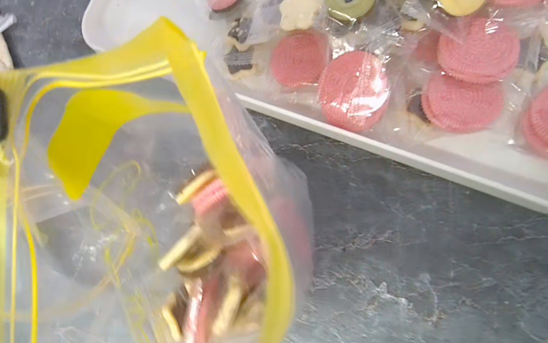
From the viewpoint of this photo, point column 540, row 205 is 26.4cm away.
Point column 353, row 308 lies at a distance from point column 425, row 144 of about 11.0cm.
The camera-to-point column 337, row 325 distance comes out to 28.1cm.
